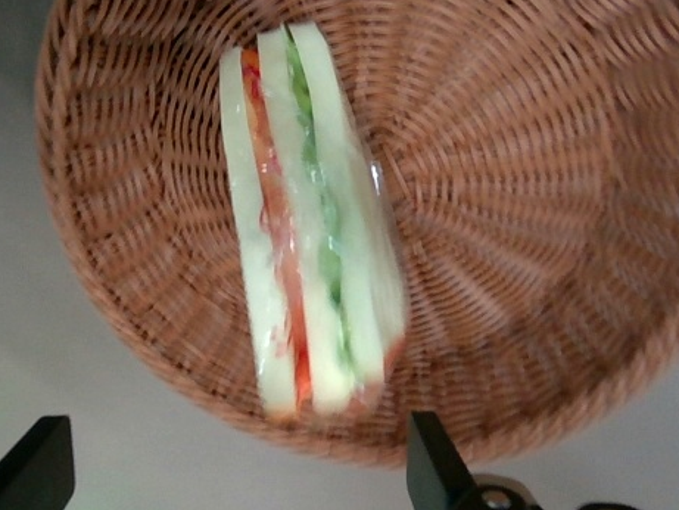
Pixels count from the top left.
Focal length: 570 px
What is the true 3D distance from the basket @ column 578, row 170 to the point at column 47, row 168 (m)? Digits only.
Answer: 0.240
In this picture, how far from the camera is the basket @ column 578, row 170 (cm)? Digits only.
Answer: 26.2
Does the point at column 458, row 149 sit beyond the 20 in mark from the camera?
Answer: No
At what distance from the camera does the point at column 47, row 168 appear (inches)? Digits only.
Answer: 9.8
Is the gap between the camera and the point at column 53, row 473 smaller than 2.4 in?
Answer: No
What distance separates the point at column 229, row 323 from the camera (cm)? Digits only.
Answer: 30.9
